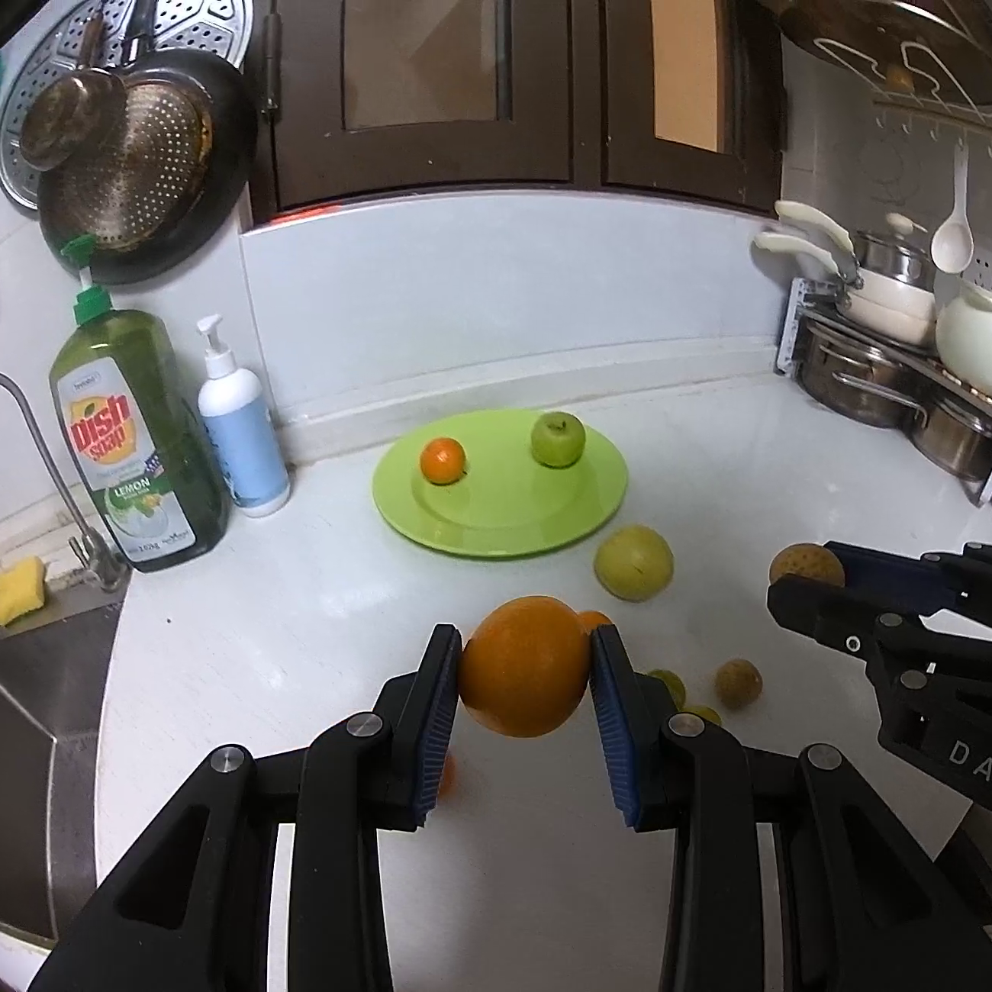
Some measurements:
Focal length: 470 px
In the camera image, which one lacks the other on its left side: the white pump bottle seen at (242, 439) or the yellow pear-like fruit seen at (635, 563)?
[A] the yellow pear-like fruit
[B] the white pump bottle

[B]

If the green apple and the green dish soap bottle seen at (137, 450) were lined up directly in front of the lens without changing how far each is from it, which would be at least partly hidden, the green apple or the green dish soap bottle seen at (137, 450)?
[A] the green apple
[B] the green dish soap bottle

[A]

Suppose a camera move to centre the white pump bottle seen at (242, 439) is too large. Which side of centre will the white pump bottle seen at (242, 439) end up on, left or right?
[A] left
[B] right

[B]

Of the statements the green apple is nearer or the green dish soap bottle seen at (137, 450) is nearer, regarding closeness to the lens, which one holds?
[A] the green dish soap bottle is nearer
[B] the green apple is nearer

[A]

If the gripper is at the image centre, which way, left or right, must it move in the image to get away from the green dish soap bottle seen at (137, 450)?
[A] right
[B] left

[A]

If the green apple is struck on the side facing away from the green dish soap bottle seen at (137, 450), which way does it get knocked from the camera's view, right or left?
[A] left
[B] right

[A]

